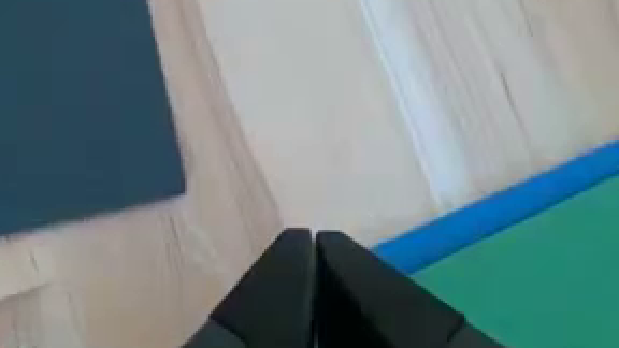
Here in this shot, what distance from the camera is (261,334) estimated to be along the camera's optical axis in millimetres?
70

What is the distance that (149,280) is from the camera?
160mm

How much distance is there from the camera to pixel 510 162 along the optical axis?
176 millimetres

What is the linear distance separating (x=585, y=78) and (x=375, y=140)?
0.188 feet

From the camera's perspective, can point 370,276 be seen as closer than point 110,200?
Yes

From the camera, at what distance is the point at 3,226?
0.521ft

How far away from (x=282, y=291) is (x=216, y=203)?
86 mm

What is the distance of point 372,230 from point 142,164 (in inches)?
2.25

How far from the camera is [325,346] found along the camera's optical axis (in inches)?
3.60

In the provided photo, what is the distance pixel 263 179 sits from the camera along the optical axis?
168mm

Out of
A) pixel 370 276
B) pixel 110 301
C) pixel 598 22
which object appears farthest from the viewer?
pixel 598 22

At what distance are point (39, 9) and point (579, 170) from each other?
13.9cm

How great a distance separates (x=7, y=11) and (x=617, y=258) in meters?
0.160

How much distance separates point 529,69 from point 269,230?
0.256ft

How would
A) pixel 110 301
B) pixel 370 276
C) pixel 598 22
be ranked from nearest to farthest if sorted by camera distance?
pixel 370 276 → pixel 110 301 → pixel 598 22

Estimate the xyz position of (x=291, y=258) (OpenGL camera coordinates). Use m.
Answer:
(-0.003, -0.011, -0.093)

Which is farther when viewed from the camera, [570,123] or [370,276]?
[570,123]

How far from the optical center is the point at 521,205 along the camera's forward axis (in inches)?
6.78

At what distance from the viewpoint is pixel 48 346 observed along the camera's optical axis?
0.155 m

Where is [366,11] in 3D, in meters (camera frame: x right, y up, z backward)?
(0.014, 0.042, -0.179)

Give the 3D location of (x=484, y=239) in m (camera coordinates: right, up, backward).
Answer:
(0.041, -0.015, -0.169)

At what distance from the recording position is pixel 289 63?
174 mm

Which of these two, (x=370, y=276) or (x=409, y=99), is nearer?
(x=370, y=276)
